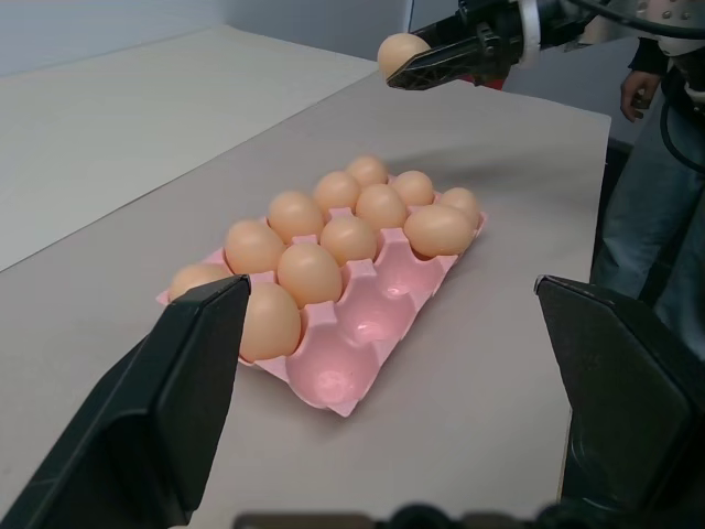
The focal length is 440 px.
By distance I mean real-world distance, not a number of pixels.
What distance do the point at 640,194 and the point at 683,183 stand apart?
7.7 centimetres

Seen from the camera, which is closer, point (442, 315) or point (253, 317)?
point (253, 317)

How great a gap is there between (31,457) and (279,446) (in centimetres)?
11.2

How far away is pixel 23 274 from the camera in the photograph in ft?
0.943

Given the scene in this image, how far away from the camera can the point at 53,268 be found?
0.295 metres

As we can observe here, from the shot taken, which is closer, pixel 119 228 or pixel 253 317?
pixel 253 317

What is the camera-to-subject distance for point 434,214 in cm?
29.5

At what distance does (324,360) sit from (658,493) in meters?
0.187

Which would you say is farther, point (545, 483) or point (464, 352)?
point (464, 352)

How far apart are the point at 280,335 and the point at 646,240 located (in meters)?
1.022

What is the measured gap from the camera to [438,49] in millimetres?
338

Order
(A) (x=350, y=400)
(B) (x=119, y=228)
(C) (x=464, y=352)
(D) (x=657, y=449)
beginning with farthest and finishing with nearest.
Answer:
1. (B) (x=119, y=228)
2. (C) (x=464, y=352)
3. (A) (x=350, y=400)
4. (D) (x=657, y=449)

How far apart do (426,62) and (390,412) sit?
0.861ft

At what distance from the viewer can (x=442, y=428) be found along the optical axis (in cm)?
22.7

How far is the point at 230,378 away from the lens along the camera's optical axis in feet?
0.293

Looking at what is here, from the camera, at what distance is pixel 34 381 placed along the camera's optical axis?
0.745 feet

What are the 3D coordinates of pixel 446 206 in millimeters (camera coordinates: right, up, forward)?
(66, 42, 306)

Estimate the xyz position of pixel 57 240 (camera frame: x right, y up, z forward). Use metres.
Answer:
(-0.218, 0.019, 0.318)

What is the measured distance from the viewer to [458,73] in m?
0.340

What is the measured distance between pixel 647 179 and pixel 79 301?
3.419 feet

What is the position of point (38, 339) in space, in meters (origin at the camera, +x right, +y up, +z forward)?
(-0.181, -0.042, 0.248)

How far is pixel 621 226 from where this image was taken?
99.0 centimetres

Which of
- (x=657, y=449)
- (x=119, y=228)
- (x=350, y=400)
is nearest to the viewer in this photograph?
(x=657, y=449)
